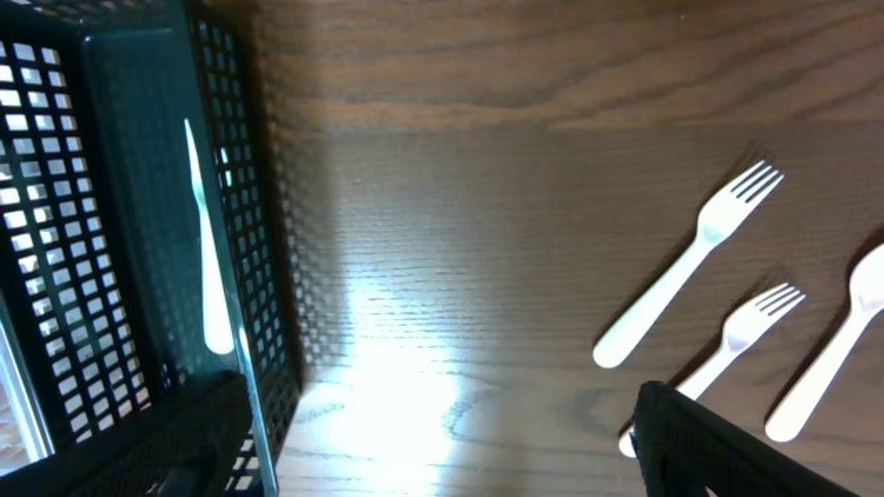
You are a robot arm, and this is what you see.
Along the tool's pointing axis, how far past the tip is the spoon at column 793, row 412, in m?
0.164
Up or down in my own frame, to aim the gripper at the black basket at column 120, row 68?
up
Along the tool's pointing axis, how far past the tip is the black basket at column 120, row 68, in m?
0.221
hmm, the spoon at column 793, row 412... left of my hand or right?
right
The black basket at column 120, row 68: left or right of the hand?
left
